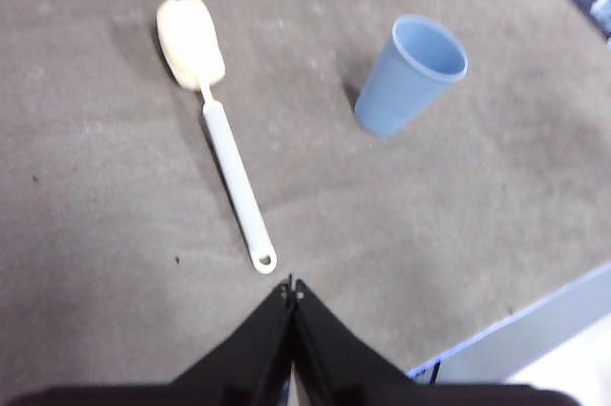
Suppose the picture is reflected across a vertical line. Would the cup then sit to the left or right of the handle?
left
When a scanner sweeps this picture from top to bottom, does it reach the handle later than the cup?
yes
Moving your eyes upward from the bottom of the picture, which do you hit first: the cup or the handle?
the handle
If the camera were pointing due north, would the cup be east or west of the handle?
east
